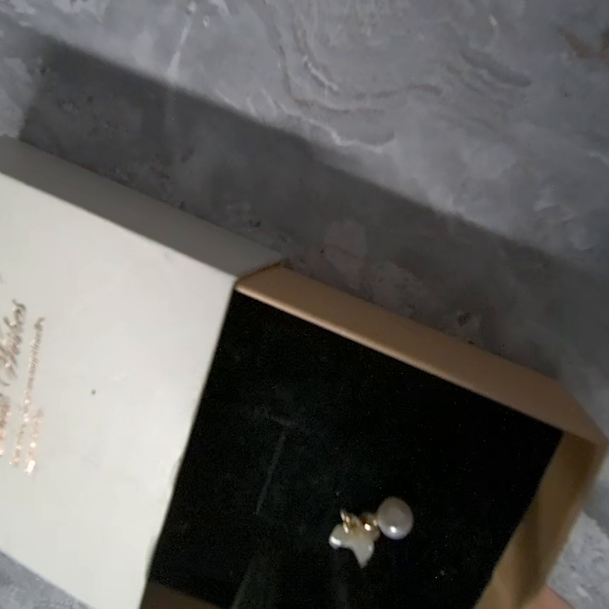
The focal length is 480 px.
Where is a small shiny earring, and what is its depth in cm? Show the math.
Position in the image: (354, 536)
Endpoints: (341, 547), (403, 501)
Apparent size = √((403 - 341)² + (547 - 501)²) = 77 px
True size ≈ 1.8 cm
Depth = focal length × true size / apparent size = 480 × 1.8 / 77 = 11.2 cm
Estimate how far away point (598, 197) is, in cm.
10.7
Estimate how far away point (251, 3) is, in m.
0.118
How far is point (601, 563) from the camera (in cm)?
12.1
